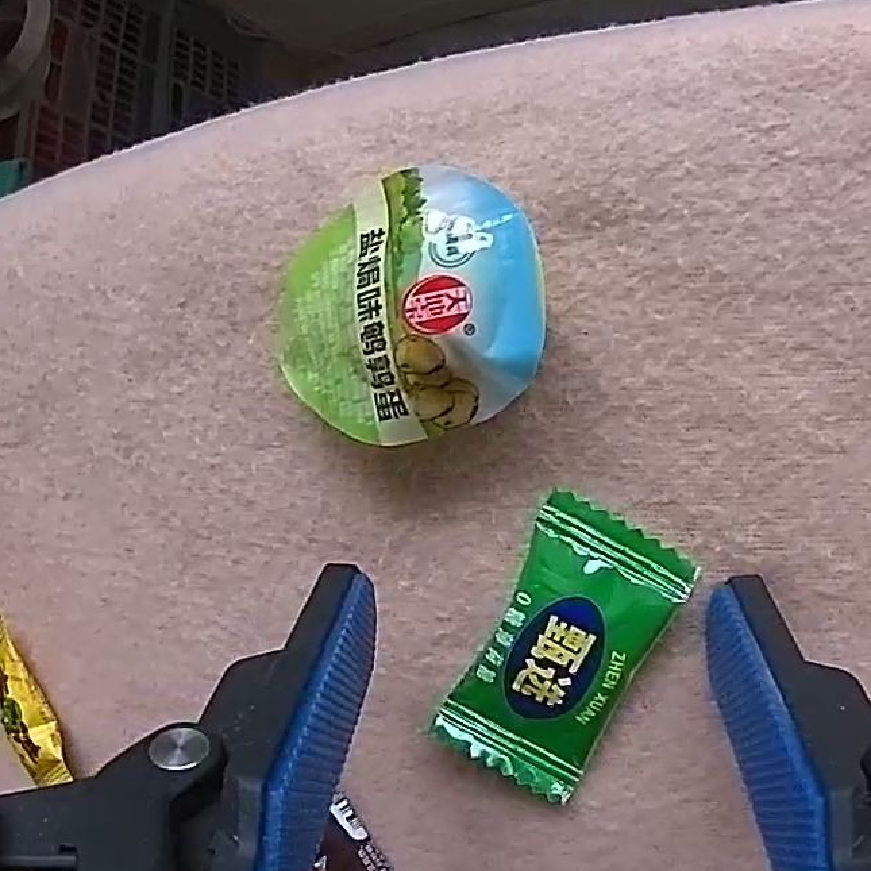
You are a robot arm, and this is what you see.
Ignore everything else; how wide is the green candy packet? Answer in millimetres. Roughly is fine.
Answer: 21
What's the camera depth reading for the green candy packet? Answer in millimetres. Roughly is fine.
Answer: 120
